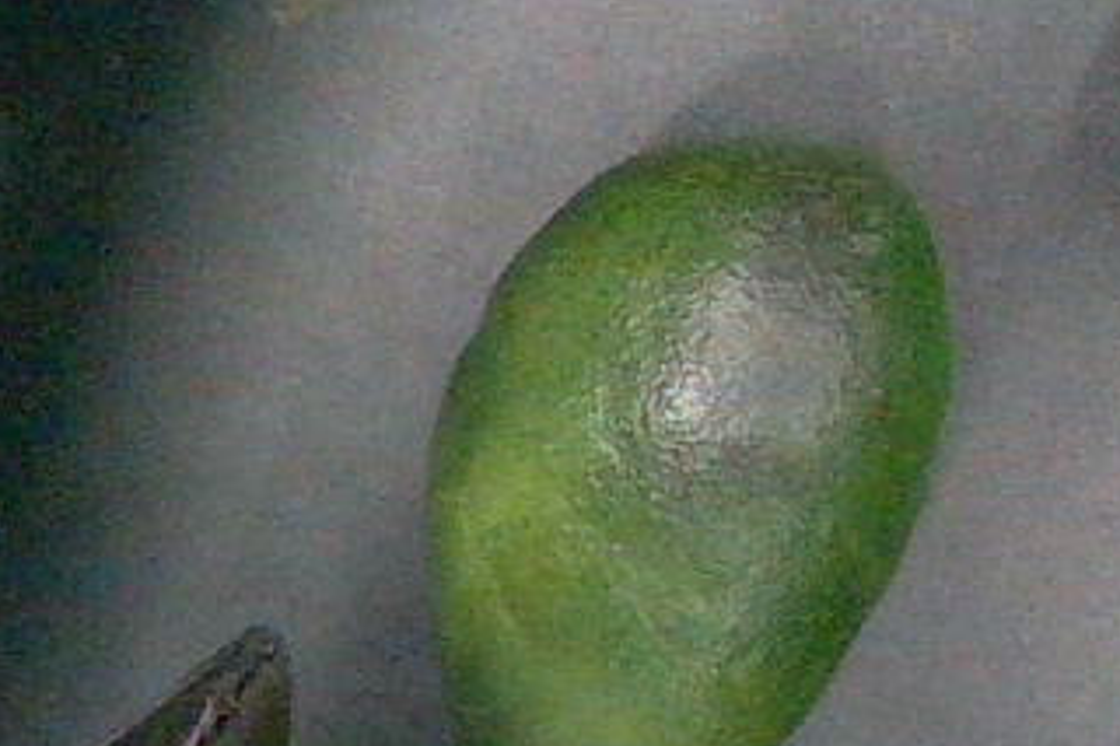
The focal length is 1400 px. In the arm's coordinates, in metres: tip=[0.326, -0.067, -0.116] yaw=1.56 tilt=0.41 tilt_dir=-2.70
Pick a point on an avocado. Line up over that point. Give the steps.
Avocado: pixel (691, 488)
Spot straight below the gripper: (907, 520)
Offset right in the picture ~ -0.021 m
Offset up in the picture ~ 0.005 m
Picture right, in the arm's axes = (cos(yaw), sin(yaw)) = (cos(1.56), sin(1.56)) = (0.011, 1.000)
Picture up, in the arm's axes = (-sin(yaw), cos(yaw)) = (-1.000, 0.011)
Move = offset right * picture right + offset up * picture up = -0.021 * (0.011, 1.000) + 0.005 * (-1.000, 0.011) = (-0.005, -0.021) m
New position = tip + move = (0.326, -0.067) + (-0.005, -0.021) = (0.321, -0.088) m
Distance to move = sqrt((-0.005)**2 + (-0.021)**2) = 0.022 m
Lined up before the move (within 0.02 m)? 0.022 >= 0.02, so no
